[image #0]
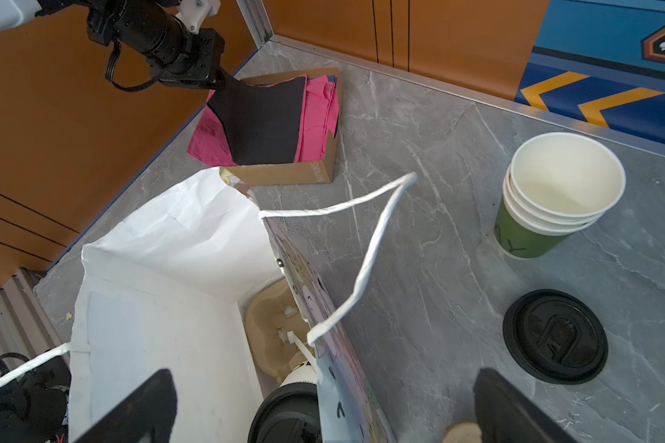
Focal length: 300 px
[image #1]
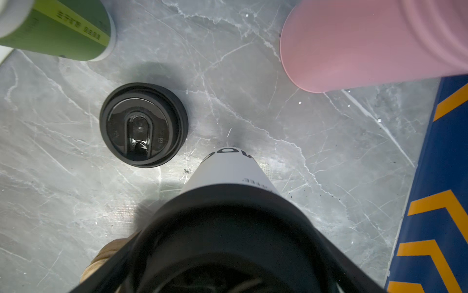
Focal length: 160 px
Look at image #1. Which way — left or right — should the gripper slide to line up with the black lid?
left

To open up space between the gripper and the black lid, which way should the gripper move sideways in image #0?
left

